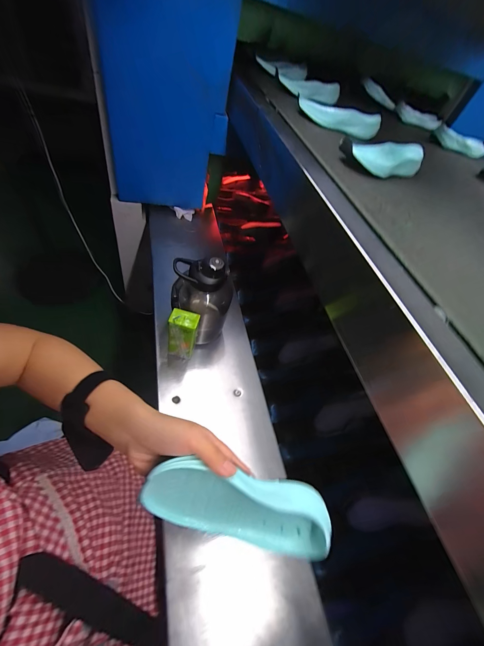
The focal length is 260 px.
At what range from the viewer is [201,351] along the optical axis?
0.660m

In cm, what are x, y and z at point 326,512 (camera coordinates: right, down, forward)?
(8.7, 19.6, 27.4)

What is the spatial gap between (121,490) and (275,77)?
3.455 ft

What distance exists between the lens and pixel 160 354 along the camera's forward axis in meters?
0.627

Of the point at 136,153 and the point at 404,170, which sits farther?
the point at 136,153

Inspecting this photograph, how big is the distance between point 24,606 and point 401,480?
0.640m

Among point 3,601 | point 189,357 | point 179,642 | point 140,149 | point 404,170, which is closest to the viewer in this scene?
point 3,601

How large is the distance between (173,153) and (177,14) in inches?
19.10

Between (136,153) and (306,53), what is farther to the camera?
(136,153)

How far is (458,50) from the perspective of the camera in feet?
2.717

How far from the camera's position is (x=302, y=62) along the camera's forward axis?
82.4cm

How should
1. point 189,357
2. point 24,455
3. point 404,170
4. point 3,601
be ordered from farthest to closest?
1. point 189,357
2. point 404,170
3. point 24,455
4. point 3,601

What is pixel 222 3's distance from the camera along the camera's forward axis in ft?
1.764

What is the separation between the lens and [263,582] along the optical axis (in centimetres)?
43.0

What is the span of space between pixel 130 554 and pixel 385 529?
47.7 cm

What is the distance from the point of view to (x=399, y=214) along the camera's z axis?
1.313 feet

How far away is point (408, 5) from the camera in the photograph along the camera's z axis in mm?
726

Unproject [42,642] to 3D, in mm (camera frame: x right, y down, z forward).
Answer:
(-208, 334, 276)

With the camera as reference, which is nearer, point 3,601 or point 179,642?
point 3,601

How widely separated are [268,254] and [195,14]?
647mm

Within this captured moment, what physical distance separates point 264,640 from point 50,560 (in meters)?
0.336

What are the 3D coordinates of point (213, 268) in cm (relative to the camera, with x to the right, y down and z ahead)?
(-5.7, -10.9, 52.5)

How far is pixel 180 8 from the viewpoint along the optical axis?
20.36 inches
